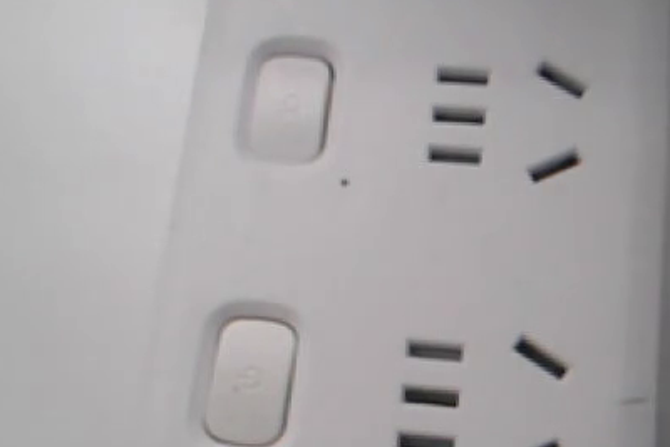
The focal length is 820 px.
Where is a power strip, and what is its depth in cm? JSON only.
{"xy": [396, 437], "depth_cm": 10.9}
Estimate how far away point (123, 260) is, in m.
0.151
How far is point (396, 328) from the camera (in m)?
0.113
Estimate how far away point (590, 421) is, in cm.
10.8
